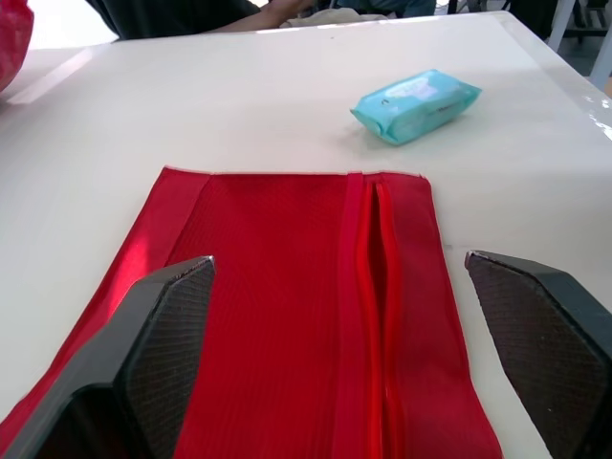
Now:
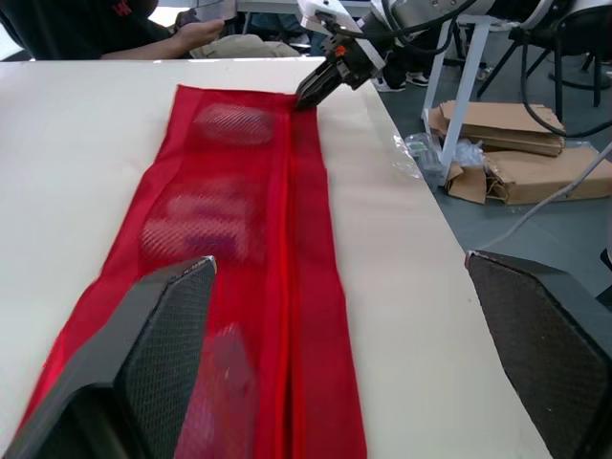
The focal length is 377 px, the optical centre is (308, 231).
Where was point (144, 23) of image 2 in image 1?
[237, 0]
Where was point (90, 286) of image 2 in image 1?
hidden
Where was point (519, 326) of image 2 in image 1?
on the gripper
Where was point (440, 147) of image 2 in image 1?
hidden
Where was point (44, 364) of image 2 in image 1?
out of view
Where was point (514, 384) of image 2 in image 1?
on the gripper
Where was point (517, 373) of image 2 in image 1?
on the gripper
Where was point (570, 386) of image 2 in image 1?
on the gripper
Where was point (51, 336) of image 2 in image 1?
out of view
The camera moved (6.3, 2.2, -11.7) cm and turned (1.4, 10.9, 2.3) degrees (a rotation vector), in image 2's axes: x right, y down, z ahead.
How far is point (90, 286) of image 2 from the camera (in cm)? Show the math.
Match in image 1: hidden, so can't triangulate
Depth ~ 25.1 cm
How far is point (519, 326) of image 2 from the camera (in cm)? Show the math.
Match in image 1: it moves with the camera, so can't triangulate
Depth ~ 7.8 cm
